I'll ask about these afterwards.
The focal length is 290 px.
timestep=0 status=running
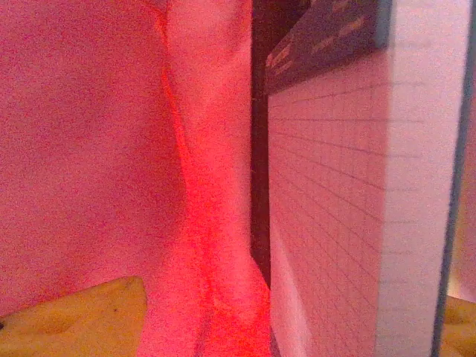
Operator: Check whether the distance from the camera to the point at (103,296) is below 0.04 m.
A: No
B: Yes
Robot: A
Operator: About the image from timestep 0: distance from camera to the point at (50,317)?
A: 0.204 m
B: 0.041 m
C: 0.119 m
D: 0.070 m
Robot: D
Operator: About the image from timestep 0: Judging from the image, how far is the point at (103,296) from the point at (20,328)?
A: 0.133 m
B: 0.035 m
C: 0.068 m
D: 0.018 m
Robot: D
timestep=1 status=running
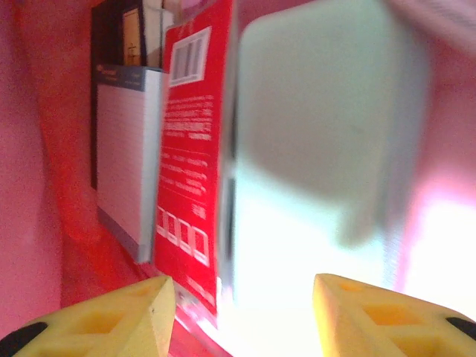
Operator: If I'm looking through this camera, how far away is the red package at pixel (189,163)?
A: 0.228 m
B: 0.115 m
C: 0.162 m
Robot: C
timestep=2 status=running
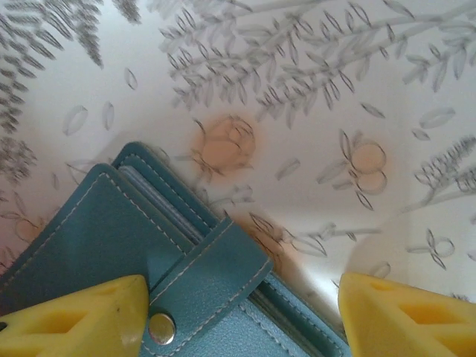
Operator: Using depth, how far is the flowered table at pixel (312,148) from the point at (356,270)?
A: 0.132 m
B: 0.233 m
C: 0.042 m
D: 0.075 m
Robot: C
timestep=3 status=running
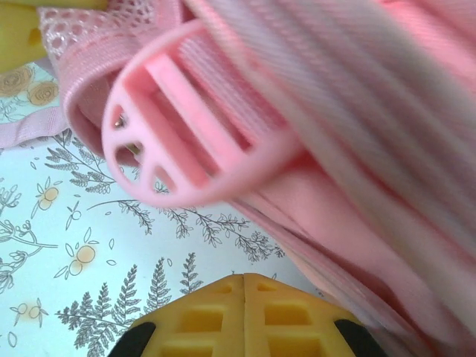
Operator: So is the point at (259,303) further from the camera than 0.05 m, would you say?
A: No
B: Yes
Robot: B
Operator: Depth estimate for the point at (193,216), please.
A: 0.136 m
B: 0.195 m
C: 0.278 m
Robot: B
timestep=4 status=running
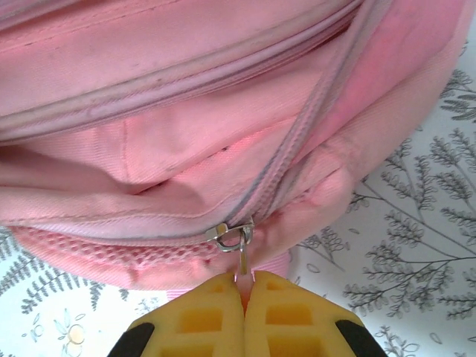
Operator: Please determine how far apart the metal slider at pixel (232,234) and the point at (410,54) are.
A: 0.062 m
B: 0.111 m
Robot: B
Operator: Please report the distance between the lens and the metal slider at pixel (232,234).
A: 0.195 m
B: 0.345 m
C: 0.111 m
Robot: C
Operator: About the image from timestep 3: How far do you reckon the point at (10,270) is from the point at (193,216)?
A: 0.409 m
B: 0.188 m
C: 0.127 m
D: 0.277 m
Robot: C
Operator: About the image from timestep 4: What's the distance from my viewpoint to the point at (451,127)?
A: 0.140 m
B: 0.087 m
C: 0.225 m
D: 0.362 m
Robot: A
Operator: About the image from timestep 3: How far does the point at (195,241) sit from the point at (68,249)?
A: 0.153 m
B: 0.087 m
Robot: B
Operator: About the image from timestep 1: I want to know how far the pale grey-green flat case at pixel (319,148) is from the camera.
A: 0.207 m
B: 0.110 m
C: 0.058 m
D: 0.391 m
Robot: B
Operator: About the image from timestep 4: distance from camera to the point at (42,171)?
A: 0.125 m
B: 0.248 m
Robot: A
